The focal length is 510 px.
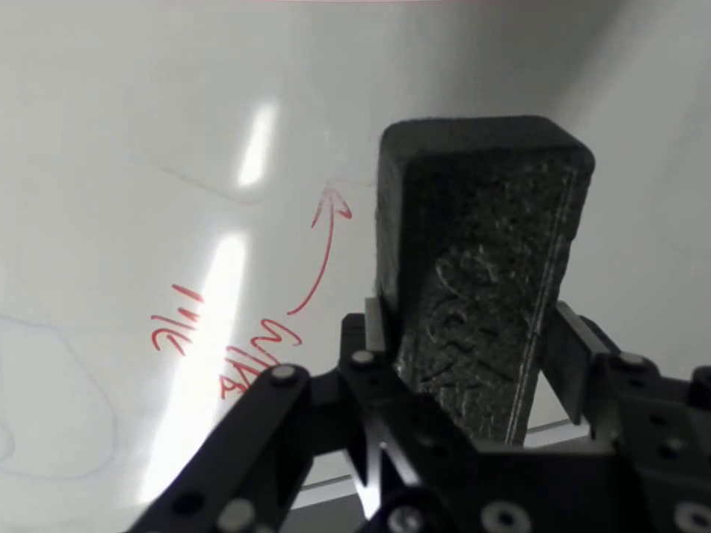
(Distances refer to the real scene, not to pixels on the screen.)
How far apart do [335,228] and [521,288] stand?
123mm

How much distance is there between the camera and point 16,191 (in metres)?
0.221

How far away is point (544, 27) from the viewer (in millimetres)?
207

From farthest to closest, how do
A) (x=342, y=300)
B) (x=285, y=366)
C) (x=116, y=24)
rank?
(x=342, y=300)
(x=116, y=24)
(x=285, y=366)

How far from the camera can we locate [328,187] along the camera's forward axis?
23.3cm

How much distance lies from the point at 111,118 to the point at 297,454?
0.165m

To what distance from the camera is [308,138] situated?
0.722ft

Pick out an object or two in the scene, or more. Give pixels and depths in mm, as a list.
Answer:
- black eraser (482, 245): 131 mm
- red arrow (329, 248): 251 mm

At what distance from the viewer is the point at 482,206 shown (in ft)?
0.413

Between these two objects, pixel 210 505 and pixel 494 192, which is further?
pixel 494 192

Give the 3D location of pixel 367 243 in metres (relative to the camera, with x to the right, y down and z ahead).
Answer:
(0.006, -0.011, 0.252)

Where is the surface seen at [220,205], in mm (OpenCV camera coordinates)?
(-62, -28, 233)

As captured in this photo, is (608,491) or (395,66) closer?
(608,491)

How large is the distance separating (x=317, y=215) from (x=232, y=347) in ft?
0.305

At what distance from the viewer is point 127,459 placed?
1.057ft

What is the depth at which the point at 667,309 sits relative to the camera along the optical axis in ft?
0.984

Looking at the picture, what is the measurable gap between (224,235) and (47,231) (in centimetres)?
7.8

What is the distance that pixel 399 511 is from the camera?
77mm
